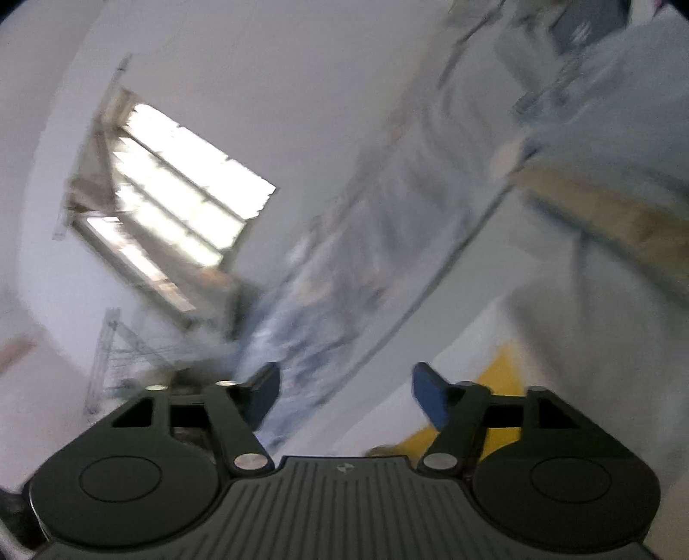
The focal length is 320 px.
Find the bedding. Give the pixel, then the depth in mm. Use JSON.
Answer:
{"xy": [327, 310], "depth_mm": 902}

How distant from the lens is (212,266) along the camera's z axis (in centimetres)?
156.4

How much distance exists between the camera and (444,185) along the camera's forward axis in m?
0.728

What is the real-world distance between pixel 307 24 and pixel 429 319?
1401 millimetres

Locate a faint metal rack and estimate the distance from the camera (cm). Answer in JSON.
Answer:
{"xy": [112, 353], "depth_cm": 157.0}

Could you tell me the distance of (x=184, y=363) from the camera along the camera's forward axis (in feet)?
5.662

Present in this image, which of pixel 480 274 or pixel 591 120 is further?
pixel 480 274

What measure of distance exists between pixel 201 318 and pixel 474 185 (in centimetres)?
136.3

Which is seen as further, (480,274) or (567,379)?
(480,274)

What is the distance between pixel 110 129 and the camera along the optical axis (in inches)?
52.69

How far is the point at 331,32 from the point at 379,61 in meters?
0.263

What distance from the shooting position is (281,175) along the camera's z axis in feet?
4.390

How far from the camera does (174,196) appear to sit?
1543 mm

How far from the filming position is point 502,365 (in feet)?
0.876

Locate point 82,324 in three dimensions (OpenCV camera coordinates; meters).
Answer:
(-1.866, 0.231, 1.725)

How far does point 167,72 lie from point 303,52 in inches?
28.51

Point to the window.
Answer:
[172,207]

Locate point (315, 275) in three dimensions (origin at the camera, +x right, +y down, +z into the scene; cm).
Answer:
(-8.9, -5.1, 98.4)

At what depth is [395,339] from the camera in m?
0.598

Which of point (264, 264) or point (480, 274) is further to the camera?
point (264, 264)
